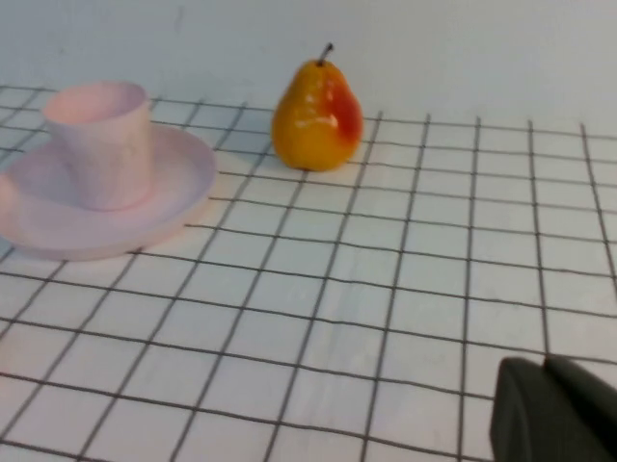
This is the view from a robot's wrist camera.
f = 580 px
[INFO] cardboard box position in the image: Not in this picture
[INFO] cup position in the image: (x=101, y=143)
